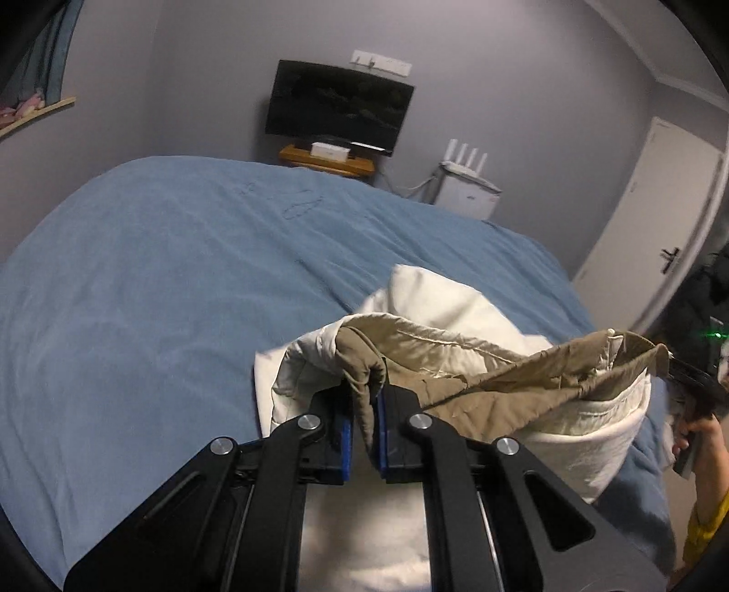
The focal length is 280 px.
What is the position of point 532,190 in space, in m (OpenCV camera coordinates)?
(1.111, -0.720, 1.538)

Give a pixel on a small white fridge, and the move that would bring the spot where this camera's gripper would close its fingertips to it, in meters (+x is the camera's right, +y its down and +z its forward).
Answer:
(467, 191), offset (0.586, -0.647, 1.329)

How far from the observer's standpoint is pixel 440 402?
133 millimetres

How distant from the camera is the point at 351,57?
1.12 meters

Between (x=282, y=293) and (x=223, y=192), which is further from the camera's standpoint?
(x=223, y=192)

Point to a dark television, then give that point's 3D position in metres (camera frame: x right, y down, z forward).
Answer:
[340,107], at (-0.130, -0.971, 1.189)

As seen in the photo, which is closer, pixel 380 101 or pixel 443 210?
pixel 443 210

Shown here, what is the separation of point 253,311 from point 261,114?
56.25 inches

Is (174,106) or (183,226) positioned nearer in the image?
(183,226)

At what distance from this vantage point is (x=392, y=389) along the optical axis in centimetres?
9.4

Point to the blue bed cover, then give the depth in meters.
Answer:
(160,273), 0.356 meters

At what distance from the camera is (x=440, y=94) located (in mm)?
1206

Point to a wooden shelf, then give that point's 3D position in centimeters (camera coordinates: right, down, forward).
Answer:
(325,164), at (-18.8, -63.1, 121.1)

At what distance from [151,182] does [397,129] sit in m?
1.21

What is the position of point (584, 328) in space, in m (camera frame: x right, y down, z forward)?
(0.575, 0.078, 0.573)

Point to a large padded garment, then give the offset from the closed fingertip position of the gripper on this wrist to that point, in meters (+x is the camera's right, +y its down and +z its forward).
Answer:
(456, 319), offset (0.112, -0.009, 0.205)

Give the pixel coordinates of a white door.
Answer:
(647, 219)

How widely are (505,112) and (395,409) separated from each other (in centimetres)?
180.8

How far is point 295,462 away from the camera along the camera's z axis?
0.197 ft

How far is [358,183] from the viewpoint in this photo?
33.29 inches

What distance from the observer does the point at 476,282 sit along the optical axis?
592mm

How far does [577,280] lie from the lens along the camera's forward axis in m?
2.00

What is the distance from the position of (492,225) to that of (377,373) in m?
1.00
